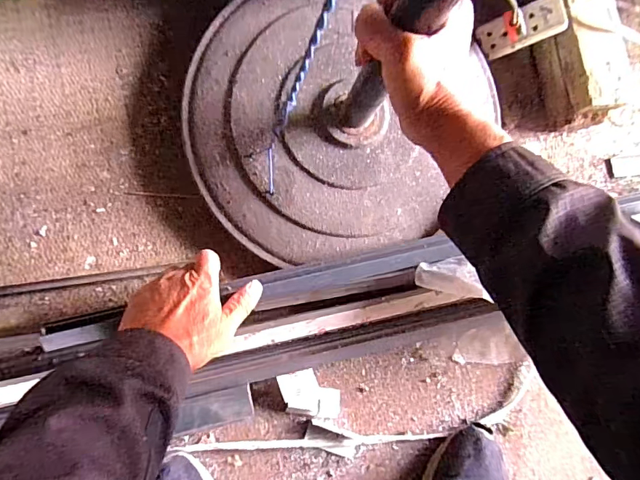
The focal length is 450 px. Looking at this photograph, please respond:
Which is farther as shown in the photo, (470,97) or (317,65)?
(470,97)

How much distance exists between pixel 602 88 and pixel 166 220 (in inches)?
22.87

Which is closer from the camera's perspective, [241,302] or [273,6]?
[241,302]

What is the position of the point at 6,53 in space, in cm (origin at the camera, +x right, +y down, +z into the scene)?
(-38.3, -22.8, 54.9)

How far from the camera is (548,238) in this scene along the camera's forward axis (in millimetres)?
271

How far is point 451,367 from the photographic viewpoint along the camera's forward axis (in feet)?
1.96

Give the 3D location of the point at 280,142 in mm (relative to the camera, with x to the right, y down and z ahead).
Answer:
(-47, -115, 533)

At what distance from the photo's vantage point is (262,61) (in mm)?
534

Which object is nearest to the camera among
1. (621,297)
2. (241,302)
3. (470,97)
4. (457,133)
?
(621,297)

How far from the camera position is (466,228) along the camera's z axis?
31.7 centimetres

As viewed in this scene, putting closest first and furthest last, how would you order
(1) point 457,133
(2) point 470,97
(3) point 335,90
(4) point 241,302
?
(1) point 457,133 → (4) point 241,302 → (3) point 335,90 → (2) point 470,97

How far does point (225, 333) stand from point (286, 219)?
0.541 feet

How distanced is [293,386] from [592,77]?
542mm

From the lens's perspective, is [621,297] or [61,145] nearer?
[621,297]

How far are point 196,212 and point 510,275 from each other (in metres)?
0.40

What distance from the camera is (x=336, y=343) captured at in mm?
564

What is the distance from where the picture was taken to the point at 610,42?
1.927ft

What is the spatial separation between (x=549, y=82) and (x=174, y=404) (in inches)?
24.32

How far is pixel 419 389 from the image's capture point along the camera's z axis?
58.8 centimetres

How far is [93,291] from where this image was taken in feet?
1.77

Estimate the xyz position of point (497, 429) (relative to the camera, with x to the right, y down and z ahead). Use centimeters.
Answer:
(23.6, 25.2, 59.7)

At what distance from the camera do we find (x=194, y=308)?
1.390ft

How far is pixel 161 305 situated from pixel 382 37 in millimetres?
298
